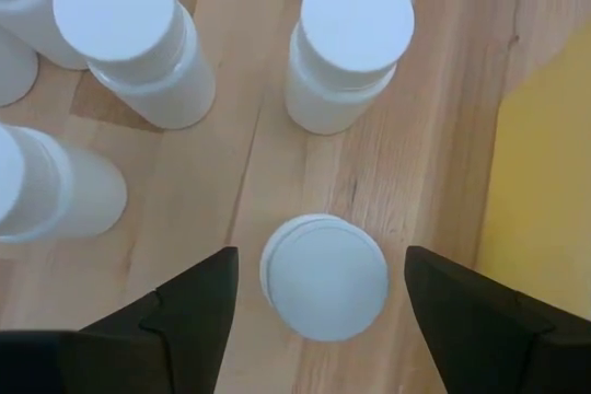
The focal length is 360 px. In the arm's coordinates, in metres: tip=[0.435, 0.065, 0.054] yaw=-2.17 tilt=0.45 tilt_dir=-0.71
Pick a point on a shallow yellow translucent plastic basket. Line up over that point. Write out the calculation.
Shallow yellow translucent plastic basket: pixel (558, 244)
Spot straight below the gripper: (324, 259)
Gap right in the image ≈ 0.088 m
Gap up in the image ≈ 0.003 m
Image right, in the arm's axes = (cos(yaw), sin(yaw)) = (cos(-2.17), sin(-2.17)) = (-0.564, -0.826)
Image up, in the arm's axes = (-sin(yaw), cos(yaw)) = (0.826, -0.564)
Move = gap right × image right + gap up × image up = 0.088 × (-0.564, -0.826) + 0.003 × (0.826, -0.564) = (-0.047, -0.074) m
New position = tip + move = (0.435, 0.065) + (-0.047, -0.074) = (0.388, -0.009) m
Distance to move = √((-0.047)² + (-0.074)²) = 0.088 m
Lined up already (within 0.02 m)? 0.088 ≥ 0.02, so no
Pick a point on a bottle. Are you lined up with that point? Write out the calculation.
Bottle: pixel (351, 33)
Spot straight below the gripper: (324, 259)
Gap right in the image ≈ 0.007 m
Gap up in the image ≈ 0.069 m
Image right, in the arm's axes = (cos(yaw), sin(yaw)) = (cos(-2.17), sin(-2.17)) = (-0.564, -0.826)
Image up, in the arm's axes = (-sin(yaw), cos(yaw)) = (0.826, -0.564)
Move = gap right × image right + gap up × image up = 0.007 × (-0.564, -0.826) + 0.069 × (0.826, -0.564) = (0.053, -0.045) m
New position = tip + move = (0.435, 0.065) + (0.053, -0.045) = (0.488, 0.020) m
Distance to move = √(0.053² + (-0.045)²) = 0.070 m
Lined up (within 0.02 m)? 0.070 ≥ 0.02, so no
